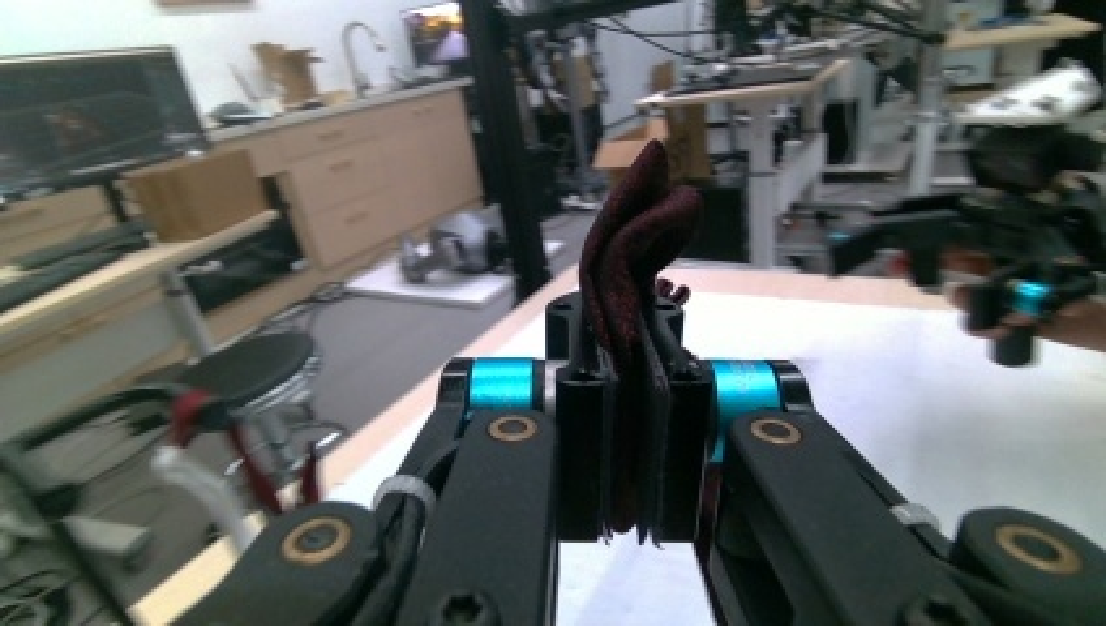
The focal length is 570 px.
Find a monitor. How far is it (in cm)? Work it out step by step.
Position in the image: (97, 110)
Edges: (97, 53), (105, 178)
Apparent size = √((105 − 97)² + (178 − 53)²) = 125 px
Actual size ≈ 32.6 cm
Depth = focal length × actual size ÷ apparent size = 570 × 32.6 ÷ 125 = 148.7 cm
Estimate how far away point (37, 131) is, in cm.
140.2
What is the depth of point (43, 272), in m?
1.287
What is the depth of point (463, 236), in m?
2.522
